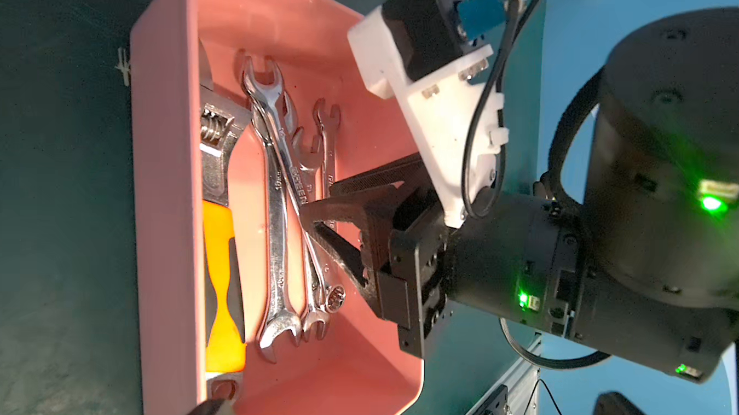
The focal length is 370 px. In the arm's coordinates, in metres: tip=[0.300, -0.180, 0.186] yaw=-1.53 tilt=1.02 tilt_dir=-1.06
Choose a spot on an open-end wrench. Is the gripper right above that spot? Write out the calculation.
Open-end wrench: at (333, 293)
Where the gripper would land: (148, 266)
Error right in the picture ≈ 0.117 m
Error up in the picture ≈ -0.048 m
Picture right, in the arm's axes = (cos(yaw), sin(yaw)) = (cos(-1.53), sin(-1.53)) = (0.041, -0.999)
Picture up, in the arm's axes = (-sin(yaw), cos(yaw)) = (0.999, 0.041)
Move = error right · picture right + error up · picture up = 0.117 · (0.041, -0.999) + (-0.048) · (0.999, 0.041) = (-0.043, -0.119) m
New position = tip + move = (0.300, -0.180) + (-0.043, -0.119) = (0.257, -0.299) m
Length of the move = √((-0.043)² + (-0.119)²) = 0.127 m
Lined up (within 0.02 m)? 0.127 ≥ 0.02, so no
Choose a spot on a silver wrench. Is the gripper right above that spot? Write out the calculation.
Silver wrench: at (282, 320)
Where the gripper would land: (148, 266)
Error right in the picture ≈ 0.075 m
Error up in the picture ≈ -0.053 m
Picture right, in the arm's axes = (cos(yaw), sin(yaw)) = (cos(-1.53), sin(-1.53)) = (0.041, -0.999)
Picture up, in the arm's axes = (-sin(yaw), cos(yaw)) = (0.999, 0.041)
Move = error right · picture right + error up · picture up = 0.075 · (0.041, -0.999) + (-0.053) · (0.999, 0.041) = (-0.050, -0.077) m
New position = tip + move = (0.300, -0.180) + (-0.050, -0.077) = (0.250, -0.257) m
Length of the move = √((-0.050)² + (-0.077)²) = 0.092 m
Lined up (within 0.02 m)? 0.092 ≥ 0.02, so no
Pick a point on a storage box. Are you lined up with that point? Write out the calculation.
Storage box: at (340, 384)
Where the gripper would land: (148, 266)
Error right in the picture ≈ 0.099 m
Error up in the picture ≈ -0.098 m
Picture right, in the arm's axes = (cos(yaw), sin(yaw)) = (cos(-1.53), sin(-1.53)) = (0.041, -0.999)
Picture up, in the arm's axes = (-sin(yaw), cos(yaw)) = (0.999, 0.041)
Move = error right · picture right + error up · picture up = 0.099 · (0.041, -0.999) + (-0.098) · (0.999, 0.041) = (-0.094, -0.103) m
New position = tip + move = (0.300, -0.180) + (-0.094, -0.103) = (0.206, -0.283) m
Length of the move = √((-0.094)² + (-0.103)²) = 0.139 m
Lined up (within 0.02 m)? 0.139 ≥ 0.02, so no
